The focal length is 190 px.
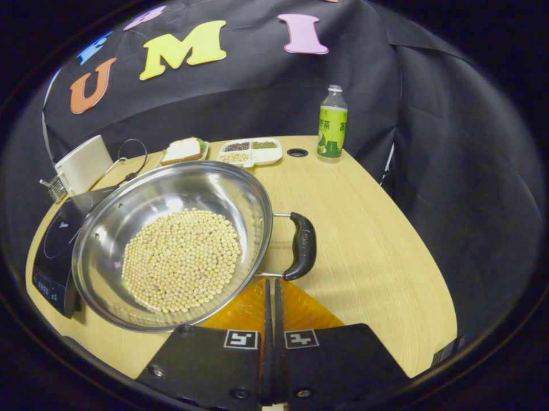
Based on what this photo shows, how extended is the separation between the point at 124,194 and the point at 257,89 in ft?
1.926

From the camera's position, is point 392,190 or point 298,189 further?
point 392,190

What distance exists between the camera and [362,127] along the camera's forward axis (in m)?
0.640

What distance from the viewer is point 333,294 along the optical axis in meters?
0.173

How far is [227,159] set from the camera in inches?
16.57

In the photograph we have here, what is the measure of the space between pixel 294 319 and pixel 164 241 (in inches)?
8.35

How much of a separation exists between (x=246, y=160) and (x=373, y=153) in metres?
0.627

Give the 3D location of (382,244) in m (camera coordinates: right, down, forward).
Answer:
(0.153, 0.060, 0.223)

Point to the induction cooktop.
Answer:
(54, 251)

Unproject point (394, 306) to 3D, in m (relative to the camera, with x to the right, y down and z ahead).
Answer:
(0.140, 0.131, 0.146)

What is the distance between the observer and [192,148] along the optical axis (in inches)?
17.55

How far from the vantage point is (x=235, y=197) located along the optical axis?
0.246 m

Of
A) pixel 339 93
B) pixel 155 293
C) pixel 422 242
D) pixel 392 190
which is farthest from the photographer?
pixel 392 190

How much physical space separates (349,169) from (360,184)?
0.066 m

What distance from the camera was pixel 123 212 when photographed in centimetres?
22.9

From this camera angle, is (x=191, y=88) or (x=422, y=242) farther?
(x=191, y=88)

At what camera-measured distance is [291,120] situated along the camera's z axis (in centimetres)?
64.6

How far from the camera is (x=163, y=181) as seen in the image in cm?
26.8
